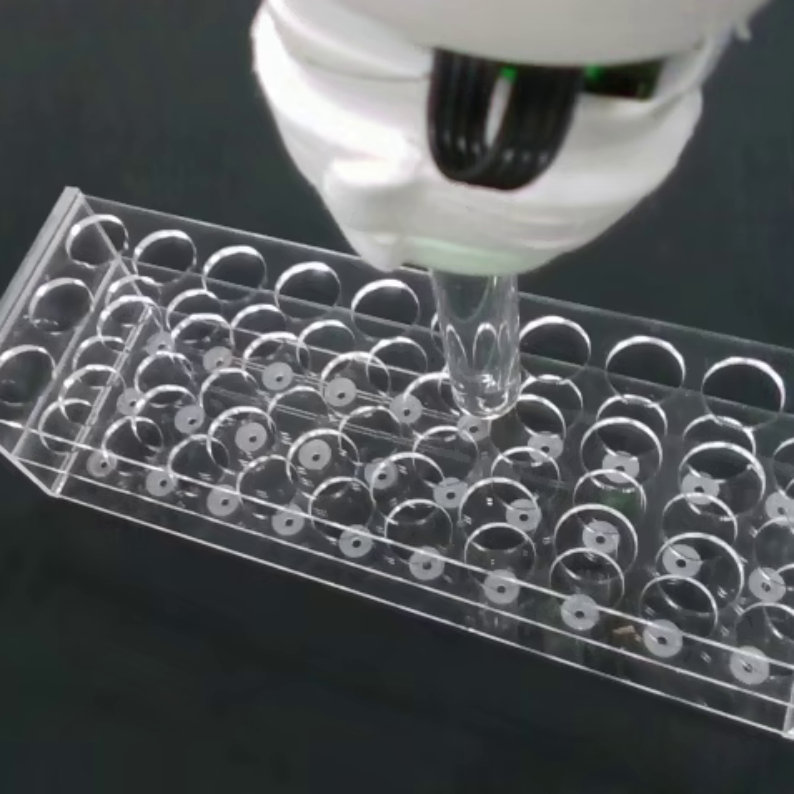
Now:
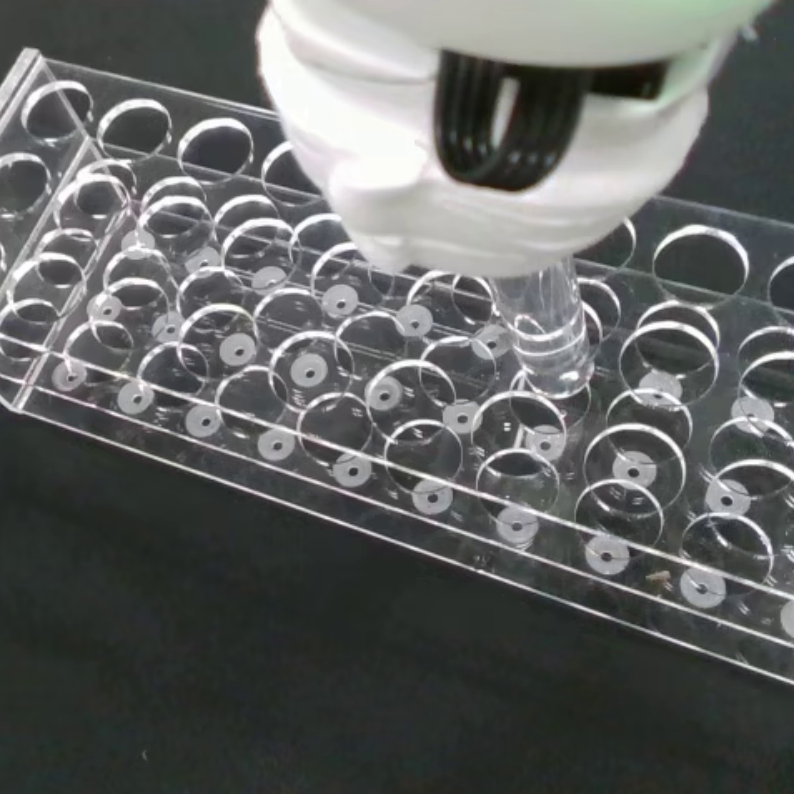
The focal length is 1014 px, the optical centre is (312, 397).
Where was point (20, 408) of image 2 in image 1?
[58, 493]
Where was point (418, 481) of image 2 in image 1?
[414, 553]
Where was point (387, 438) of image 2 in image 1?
[386, 518]
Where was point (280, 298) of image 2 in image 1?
[290, 395]
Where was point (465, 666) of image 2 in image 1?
[458, 715]
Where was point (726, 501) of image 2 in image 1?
[680, 563]
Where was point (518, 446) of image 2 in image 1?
[500, 520]
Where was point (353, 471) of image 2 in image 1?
[356, 543]
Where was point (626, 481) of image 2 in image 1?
[592, 549]
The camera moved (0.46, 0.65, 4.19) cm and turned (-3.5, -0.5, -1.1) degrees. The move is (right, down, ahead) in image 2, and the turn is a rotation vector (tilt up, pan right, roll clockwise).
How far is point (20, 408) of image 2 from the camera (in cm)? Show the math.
In image 1: (58, 493)
Lens distortion: small
Corrected for the turn = (58, 493) rotated by (3.5, 0.5, 1.1) degrees = (67, 426)
Parallax in x = 67 - 20 = 47 px
Pixels from centre = 67 - 312 = -245 px
Depth = (focal length * move right - pixels from centre * move ahead) / parallax = (1014 * 0.46 - (-245) * 4.19) / 47 = (466.44 - (-1026.55)) / 47 = 1492.99 / 47 = 31.8 cm
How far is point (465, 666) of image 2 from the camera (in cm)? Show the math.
In image 1: (458, 715)
Lens distortion: small
Corrected for the turn = (458, 715) rotated by (3.5, 0.5, 1.1) degrees = (459, 651)
Parallax in y = 651 - 666 = -15 px
Pixels from centre = 651 - 397 = 254 px
Depth = (focal length * move down - pixels from centre * move ahead) / parallax = (1014 * 0.65 - 254 * 4.19) / (-15) = (659.1 - 1064.26) / (-15) = -405.16 / (-15) = 27.0 cm
